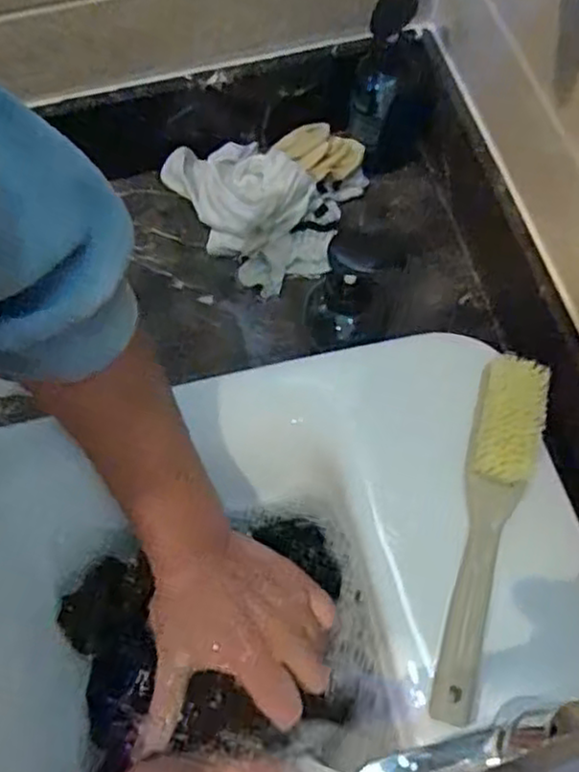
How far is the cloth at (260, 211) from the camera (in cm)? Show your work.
Edges: (184, 148), (313, 276)
Actual span parallel to the image plane ~ 17.3 cm
Span in the image = sqrt((313 - 184)**2 + (276 - 148)**2) = 182 px
Focal length ~ 720 px
Distance = focal length * actual span / span in the image = 720 * 17.3 / 182 = 68.4 cm
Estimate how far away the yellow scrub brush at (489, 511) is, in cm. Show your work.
Edges: (522, 357), (451, 726)
Actual span parallel to the image plane ~ 23.6 cm
Span in the image = sqrt((522 - 451)**2 + (726 - 357)**2) = 376 px
Distance = focal length * actual span / span in the image = 720 * 23.6 / 376 = 45.2 cm
